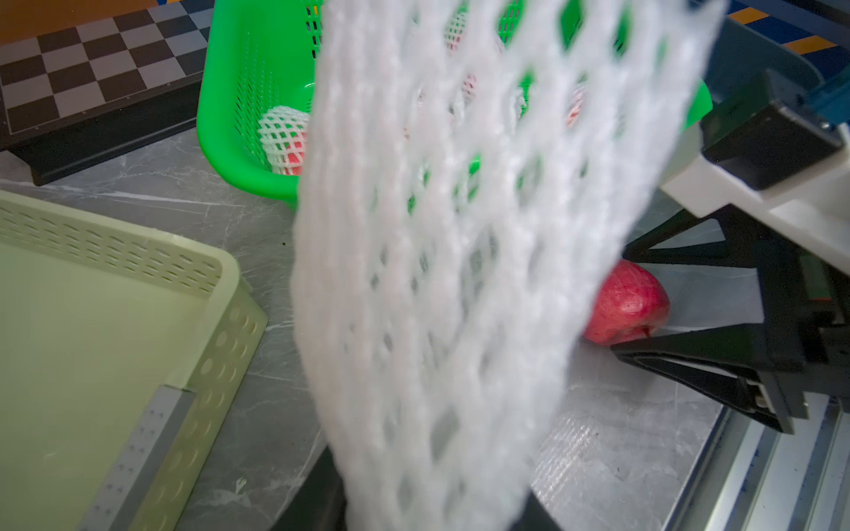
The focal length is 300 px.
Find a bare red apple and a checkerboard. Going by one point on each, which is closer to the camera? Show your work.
Bare red apple: pixel (633, 303), depth ≈ 19.2 cm
Checkerboard: pixel (75, 72), depth ≈ 28.7 cm
Compare the depths: 19.2 < 28.7
Closer to the camera: bare red apple
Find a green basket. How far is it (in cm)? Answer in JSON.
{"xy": [267, 36], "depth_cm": 28.7}
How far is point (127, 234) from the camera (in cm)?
17.1
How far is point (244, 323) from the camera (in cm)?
19.4
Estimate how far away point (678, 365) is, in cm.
18.3
